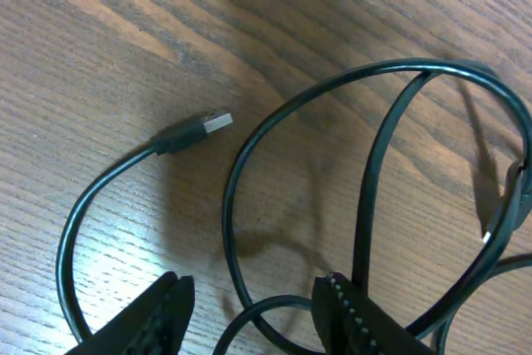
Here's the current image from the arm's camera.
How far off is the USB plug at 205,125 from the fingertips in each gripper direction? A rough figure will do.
21 mm to the left / 30 mm up / 69 mm forward.
